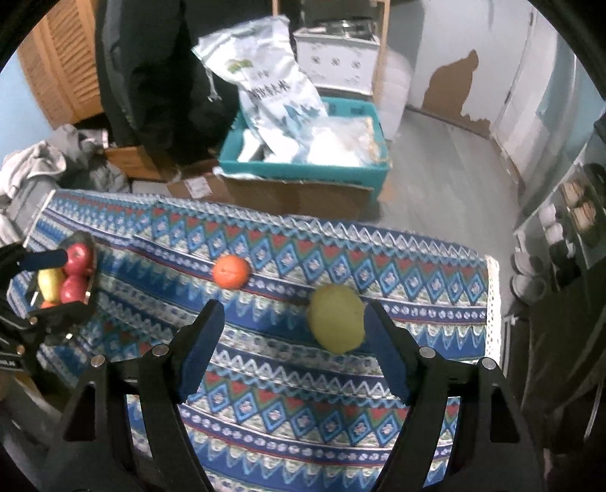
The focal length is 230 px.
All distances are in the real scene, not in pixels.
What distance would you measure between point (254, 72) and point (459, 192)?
96.4 cm

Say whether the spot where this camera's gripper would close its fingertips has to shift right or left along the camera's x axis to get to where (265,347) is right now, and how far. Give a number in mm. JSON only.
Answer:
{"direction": "left", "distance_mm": 36}

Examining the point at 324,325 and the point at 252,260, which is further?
the point at 252,260

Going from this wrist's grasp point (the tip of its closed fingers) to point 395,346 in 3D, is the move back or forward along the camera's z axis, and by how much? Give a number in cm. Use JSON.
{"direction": "back", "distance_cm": 5.3}

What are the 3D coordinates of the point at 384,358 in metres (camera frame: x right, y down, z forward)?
(0.037, 0.046, 0.081)

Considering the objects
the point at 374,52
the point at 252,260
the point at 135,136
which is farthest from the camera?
the point at 135,136

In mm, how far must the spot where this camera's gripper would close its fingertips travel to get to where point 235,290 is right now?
178

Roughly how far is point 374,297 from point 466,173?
3.546 ft

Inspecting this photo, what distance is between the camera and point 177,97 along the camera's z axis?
47.6 centimetres

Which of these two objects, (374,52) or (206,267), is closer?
(206,267)

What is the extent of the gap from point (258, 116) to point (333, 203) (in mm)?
261

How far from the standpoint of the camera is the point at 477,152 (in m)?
1.004

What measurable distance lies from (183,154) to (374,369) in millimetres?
905

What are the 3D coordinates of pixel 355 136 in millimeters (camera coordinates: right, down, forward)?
(123, -215, 416)

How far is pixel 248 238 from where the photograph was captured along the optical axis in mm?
326

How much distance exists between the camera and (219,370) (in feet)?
0.843

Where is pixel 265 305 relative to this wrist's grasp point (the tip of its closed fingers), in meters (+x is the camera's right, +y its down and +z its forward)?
(-0.037, 0.044, 0.170)

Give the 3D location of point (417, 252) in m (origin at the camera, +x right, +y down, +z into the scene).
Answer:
(0.177, 0.011, 0.301)

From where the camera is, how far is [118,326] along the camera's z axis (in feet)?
0.846

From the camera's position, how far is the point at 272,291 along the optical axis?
1.003 ft

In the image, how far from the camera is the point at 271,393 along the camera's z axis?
9.60 inches

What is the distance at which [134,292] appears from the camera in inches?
11.27

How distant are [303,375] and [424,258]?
0.751 ft

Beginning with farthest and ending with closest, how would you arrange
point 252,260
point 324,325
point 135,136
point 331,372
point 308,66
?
point 135,136, point 308,66, point 252,260, point 331,372, point 324,325

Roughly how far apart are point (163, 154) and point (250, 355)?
884 mm

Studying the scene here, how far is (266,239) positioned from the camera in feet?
1.051

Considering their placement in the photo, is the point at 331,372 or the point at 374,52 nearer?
the point at 331,372
